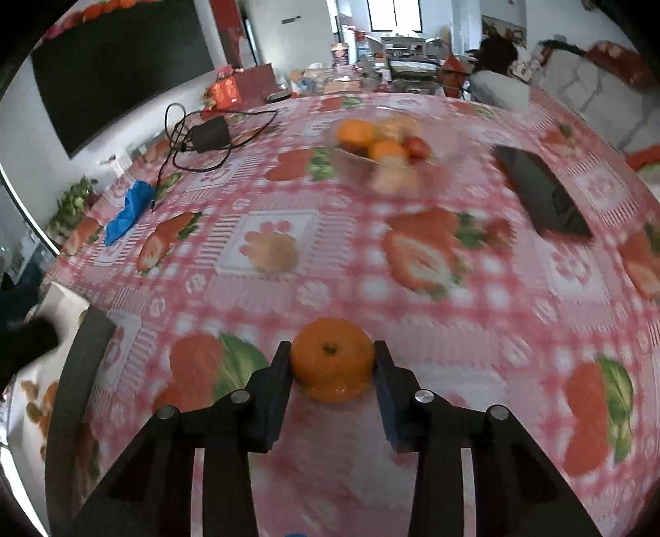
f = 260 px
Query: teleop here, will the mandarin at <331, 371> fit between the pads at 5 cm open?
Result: yes
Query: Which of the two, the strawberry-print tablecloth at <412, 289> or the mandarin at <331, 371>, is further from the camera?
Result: strawberry-print tablecloth
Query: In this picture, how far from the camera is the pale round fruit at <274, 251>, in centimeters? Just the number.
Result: 18.4
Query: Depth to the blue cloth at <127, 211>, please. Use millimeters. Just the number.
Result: 266
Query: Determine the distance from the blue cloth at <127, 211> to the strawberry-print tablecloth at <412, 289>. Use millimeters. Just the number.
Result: 378
